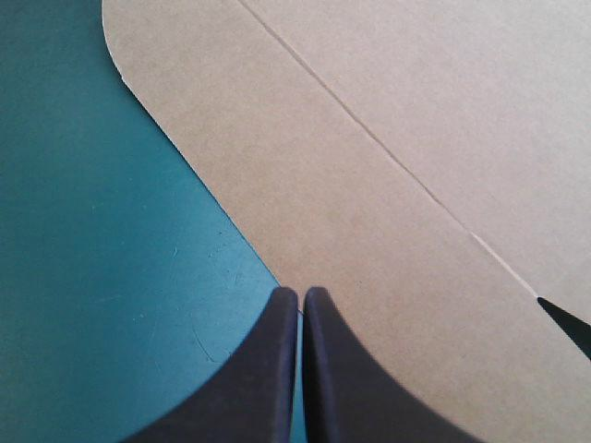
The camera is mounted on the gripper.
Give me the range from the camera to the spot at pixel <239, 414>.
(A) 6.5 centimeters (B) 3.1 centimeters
(A) 6.5 centimeters
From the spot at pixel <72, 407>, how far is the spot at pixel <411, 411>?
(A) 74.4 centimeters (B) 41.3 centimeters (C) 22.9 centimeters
(C) 22.9 centimeters
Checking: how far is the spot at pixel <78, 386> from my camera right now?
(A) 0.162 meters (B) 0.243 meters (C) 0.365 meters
(B) 0.243 meters
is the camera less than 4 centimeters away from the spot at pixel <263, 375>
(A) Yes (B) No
(B) No
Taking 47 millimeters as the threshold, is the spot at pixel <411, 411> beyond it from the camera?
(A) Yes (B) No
(A) Yes
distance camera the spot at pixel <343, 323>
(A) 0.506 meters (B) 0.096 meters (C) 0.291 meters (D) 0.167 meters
(B) 0.096 meters
